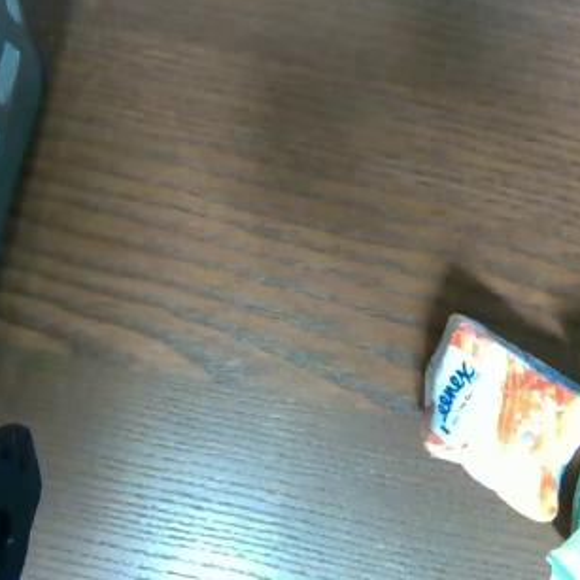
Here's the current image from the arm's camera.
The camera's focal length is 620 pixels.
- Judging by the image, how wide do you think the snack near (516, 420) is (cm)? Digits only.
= 5.7
